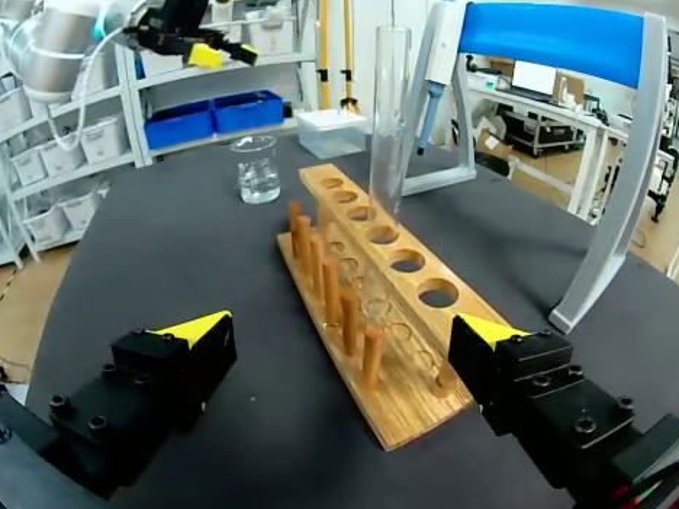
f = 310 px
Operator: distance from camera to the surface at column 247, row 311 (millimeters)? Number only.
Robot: 261
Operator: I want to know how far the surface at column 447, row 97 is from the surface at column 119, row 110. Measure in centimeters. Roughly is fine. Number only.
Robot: 279
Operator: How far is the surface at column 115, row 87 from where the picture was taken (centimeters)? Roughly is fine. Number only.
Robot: 119
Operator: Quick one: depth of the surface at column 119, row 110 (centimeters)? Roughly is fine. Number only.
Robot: 153
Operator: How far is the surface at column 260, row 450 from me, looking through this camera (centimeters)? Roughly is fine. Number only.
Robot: 16
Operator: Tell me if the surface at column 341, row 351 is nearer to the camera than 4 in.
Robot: no
